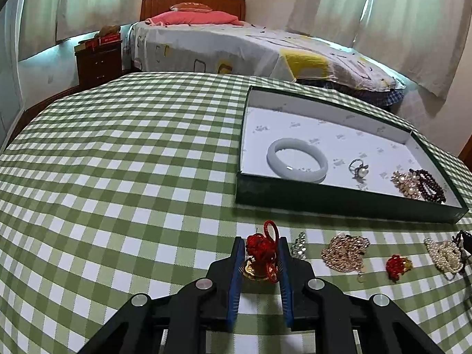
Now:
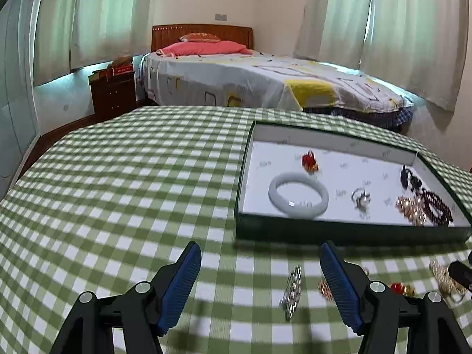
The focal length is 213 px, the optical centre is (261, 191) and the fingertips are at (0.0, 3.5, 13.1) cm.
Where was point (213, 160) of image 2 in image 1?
[207, 123]
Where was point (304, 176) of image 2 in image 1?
[303, 143]
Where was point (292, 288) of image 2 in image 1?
[297, 255]
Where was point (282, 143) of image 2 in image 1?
[277, 110]
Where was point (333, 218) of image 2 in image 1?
[332, 186]
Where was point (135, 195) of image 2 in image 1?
[125, 159]
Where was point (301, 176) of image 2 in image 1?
[300, 143]
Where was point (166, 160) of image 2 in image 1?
[157, 123]
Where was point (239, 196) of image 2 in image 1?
[239, 159]
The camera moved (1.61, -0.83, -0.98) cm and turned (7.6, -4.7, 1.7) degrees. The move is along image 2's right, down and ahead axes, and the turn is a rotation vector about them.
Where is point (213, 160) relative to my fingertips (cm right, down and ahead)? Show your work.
In image 1: (207, 123)
Lens distortion: too large to triangulate
Estimated depth ~ 29.0 cm
Right of the camera ~ -6.7 cm
Down from the camera ~ -4.4 cm
Offset = (right, down, depth) - fingertips = (-6.7, -4.4, 29.0) - (0.0, 3.5, 13.1) = (-6.7, -7.9, 15.9) cm
Would the fingertips close on that exact spot? no
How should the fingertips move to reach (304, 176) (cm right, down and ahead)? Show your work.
In image 1: (303, 143)
Lens distortion: too large to triangulate
Estimated depth ~ 26.2 cm
Right of the camera = (x - centre x) * depth / focal length = (304 - 261) * 26.2 / 213 = 5.3 cm
Down from the camera = (y - centre y) * depth / focal length = (176 - 191) * 26.2 / 213 = -1.8 cm
Offset = (right, down, depth) - fingertips = (5.3, -1.8, 26.2) - (0.0, 3.5, 13.1) = (5.3, -5.3, 13.1) cm
Would the fingertips close on that exact spot? no
